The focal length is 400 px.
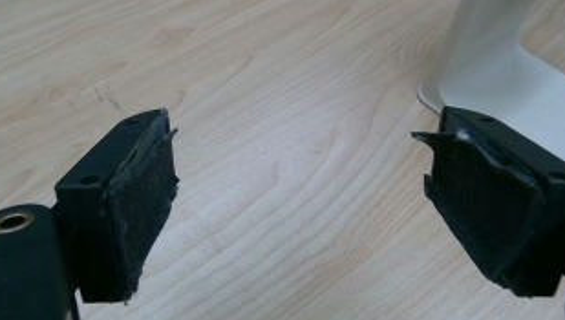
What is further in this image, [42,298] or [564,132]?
[564,132]

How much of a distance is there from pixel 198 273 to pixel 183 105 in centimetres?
12.9

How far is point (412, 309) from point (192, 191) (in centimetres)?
14.6

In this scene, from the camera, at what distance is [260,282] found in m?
0.223

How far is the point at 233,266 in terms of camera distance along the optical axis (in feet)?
0.749

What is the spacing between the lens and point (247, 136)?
28.1cm

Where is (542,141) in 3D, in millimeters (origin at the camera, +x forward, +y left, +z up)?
(270, -177, 13)

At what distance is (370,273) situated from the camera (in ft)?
0.747

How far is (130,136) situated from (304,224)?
166 millimetres

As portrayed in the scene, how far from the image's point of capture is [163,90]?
303 mm

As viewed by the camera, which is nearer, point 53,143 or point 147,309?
point 147,309

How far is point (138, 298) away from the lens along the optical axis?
217mm

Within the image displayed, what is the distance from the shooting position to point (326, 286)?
0.223m

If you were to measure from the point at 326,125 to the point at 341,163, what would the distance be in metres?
0.034

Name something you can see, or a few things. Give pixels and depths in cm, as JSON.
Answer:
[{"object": "white stand", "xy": [522, 92], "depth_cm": 29.6}]

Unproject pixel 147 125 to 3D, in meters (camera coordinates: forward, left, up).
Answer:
(0.097, 0.033, 0.009)

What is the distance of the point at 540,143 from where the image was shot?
0.270 meters

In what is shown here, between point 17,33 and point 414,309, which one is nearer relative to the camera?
point 414,309
